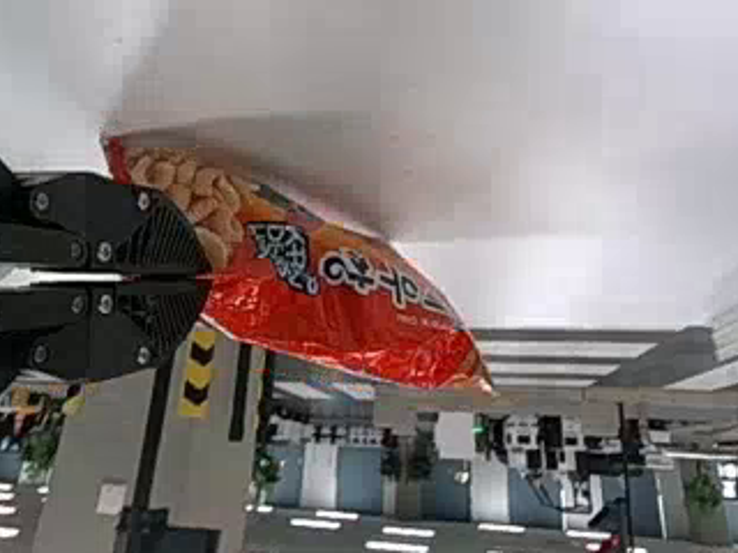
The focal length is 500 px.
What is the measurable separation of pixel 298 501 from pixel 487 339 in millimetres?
11822

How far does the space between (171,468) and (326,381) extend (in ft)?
15.166

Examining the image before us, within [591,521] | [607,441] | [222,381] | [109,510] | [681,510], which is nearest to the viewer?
[109,510]

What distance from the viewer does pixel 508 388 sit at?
259.72 inches

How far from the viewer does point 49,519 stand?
2238mm

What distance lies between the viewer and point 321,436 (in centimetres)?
1443.0

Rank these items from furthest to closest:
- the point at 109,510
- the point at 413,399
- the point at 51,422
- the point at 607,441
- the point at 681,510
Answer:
the point at 681,510 → the point at 51,422 → the point at 607,441 → the point at 413,399 → the point at 109,510

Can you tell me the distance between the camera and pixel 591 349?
13.615 ft

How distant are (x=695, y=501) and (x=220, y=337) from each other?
13.246 meters

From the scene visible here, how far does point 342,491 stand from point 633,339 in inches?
469.06

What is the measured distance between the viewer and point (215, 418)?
2.558 meters

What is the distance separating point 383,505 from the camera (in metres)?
13.806

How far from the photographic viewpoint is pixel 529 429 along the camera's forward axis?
863.6 cm

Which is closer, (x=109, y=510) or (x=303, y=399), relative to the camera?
(x=109, y=510)

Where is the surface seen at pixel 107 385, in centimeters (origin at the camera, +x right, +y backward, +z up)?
(-128.2, -242.2, -53.8)

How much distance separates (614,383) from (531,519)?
9.545 m

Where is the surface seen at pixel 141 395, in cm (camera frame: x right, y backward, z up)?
(-108.7, -237.1, -56.9)

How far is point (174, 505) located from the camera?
221.6cm

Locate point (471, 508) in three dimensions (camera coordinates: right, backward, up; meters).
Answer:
(2.786, -13.643, -6.315)

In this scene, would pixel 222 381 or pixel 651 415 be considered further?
pixel 651 415

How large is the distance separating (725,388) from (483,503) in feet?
31.184

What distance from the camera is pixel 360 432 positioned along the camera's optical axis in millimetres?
14570

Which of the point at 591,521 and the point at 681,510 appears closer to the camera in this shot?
the point at 591,521
